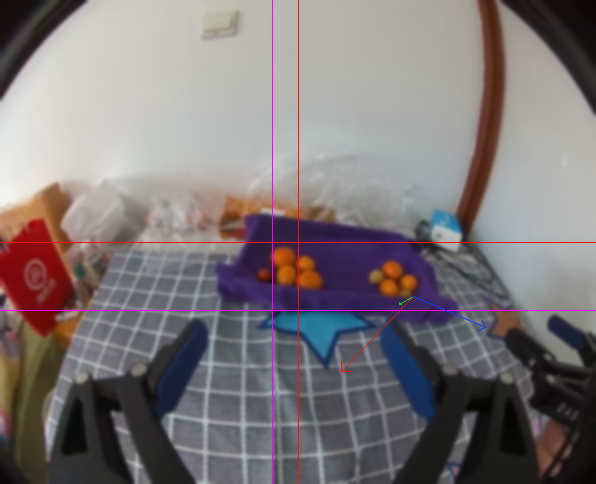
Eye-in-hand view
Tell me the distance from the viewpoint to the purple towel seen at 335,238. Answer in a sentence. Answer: From the lens, the purple towel seen at 335,238 is about 49 cm away.
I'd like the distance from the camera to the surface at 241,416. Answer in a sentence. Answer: The surface at 241,416 is at a depth of 20 cm.
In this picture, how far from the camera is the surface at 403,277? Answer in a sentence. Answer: The z-distance from the camera to the surface at 403,277 is 38 cm.
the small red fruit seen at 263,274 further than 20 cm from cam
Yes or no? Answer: Yes
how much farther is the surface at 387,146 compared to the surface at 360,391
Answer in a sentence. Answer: The depth gap between the surface at 360,391 and the farther surface at 387,146 is 29 cm.
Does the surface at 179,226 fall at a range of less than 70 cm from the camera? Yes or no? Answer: Yes
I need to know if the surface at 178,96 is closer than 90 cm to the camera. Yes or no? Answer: Yes
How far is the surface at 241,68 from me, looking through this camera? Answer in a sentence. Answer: The surface at 241,68 is at a depth of 40 cm.
